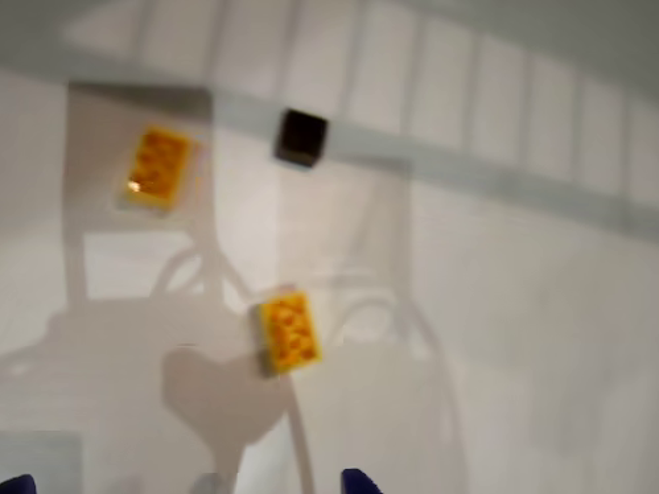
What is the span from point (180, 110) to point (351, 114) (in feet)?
0.22

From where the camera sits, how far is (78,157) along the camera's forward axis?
15.8 cm

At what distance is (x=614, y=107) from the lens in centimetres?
21.9

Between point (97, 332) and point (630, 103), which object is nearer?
point (97, 332)

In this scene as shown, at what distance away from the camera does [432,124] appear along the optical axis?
195mm

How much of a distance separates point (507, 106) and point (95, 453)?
0.682ft

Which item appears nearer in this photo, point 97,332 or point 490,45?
point 97,332

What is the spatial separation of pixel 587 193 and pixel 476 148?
5.6 centimetres

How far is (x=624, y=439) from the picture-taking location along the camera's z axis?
0.626 ft

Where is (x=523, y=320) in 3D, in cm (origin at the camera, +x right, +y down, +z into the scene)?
(7.9, 3.0, 18.9)

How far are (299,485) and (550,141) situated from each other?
0.17 m

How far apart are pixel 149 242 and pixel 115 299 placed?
0.072 feet

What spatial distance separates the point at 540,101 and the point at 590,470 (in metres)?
0.16

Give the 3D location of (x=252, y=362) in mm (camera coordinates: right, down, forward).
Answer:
(-27, 40, 160)

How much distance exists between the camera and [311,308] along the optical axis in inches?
6.61

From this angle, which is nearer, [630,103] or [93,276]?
[93,276]

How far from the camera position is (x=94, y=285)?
152 mm

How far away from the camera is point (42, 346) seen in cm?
14.5

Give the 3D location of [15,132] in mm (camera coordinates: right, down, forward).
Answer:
(-107, -39, 154)

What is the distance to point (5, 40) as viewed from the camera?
15.9 cm

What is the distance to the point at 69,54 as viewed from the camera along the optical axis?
0.537 feet
